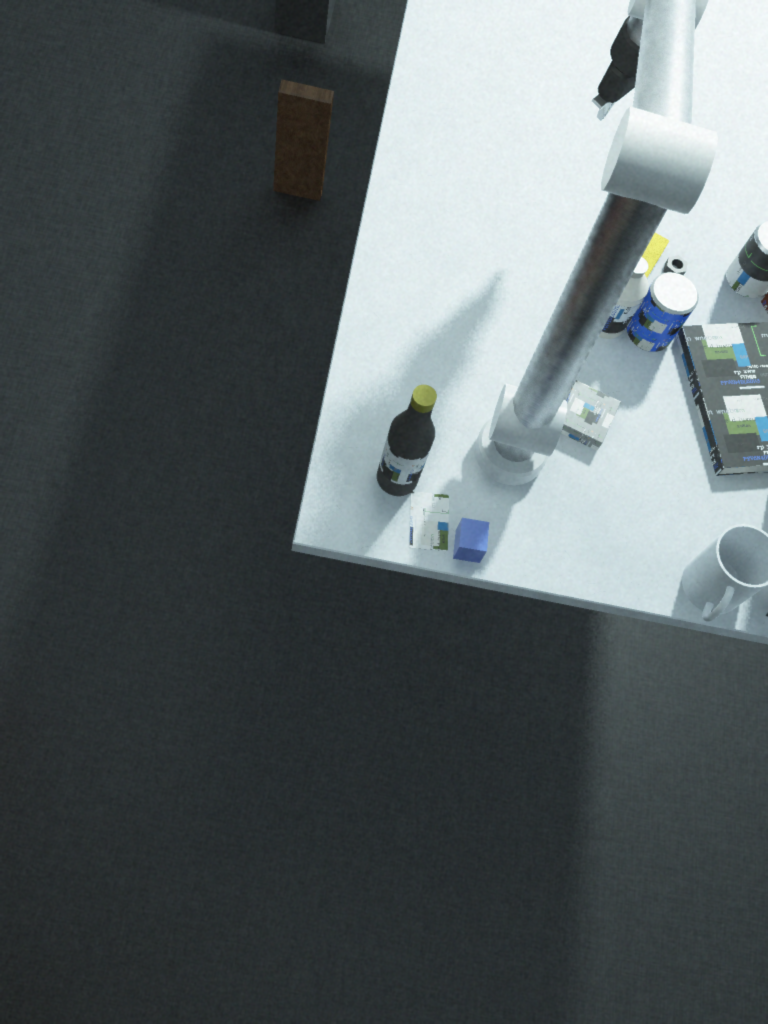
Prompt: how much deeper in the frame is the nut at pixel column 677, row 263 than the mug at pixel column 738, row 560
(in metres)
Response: 0.23

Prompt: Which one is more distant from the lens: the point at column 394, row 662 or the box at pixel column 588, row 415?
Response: point at column 394, row 662

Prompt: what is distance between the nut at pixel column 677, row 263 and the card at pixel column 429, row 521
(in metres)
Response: 0.63

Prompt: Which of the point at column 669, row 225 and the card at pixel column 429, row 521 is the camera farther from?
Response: point at column 669, row 225

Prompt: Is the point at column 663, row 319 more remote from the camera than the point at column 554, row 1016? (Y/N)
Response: N

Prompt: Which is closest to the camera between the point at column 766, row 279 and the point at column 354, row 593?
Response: point at column 766, row 279

